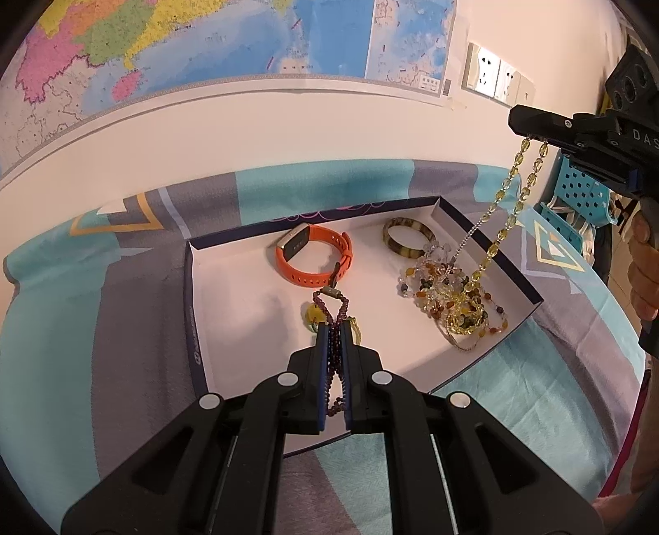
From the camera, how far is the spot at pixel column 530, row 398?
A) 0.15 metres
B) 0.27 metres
A
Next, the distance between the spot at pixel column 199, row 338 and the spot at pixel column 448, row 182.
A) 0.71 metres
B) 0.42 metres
B
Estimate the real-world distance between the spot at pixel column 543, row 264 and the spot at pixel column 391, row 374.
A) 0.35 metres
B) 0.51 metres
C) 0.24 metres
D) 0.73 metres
A
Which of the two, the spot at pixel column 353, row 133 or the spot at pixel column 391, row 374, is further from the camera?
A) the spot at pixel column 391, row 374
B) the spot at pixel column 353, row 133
B
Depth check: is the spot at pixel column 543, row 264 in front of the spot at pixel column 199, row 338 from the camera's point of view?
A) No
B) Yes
A
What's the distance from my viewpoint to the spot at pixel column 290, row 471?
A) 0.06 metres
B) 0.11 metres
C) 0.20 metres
B
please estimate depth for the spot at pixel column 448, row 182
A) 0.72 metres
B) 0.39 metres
B
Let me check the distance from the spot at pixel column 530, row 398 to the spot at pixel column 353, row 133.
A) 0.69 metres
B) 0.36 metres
B
